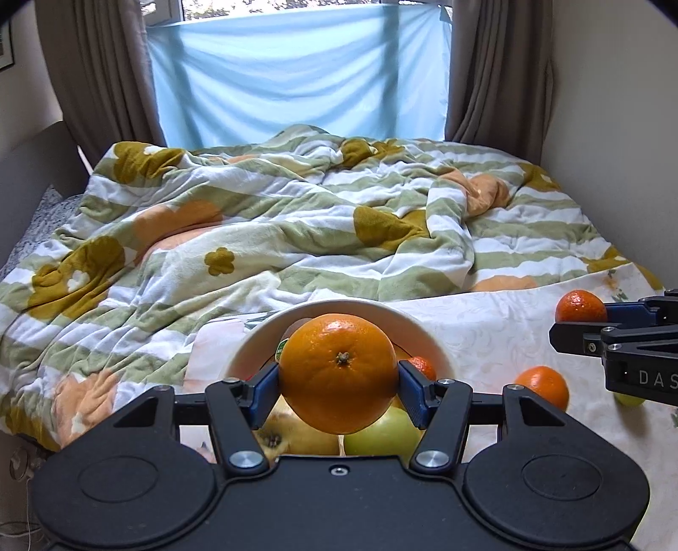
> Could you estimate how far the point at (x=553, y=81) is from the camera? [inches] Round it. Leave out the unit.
32
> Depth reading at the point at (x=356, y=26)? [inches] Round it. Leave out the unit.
36
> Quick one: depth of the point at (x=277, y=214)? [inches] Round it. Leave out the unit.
29
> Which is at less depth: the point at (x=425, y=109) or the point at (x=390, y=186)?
point at (x=390, y=186)
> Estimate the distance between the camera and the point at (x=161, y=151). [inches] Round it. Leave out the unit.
29
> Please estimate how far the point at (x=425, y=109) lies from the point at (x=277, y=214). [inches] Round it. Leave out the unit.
38
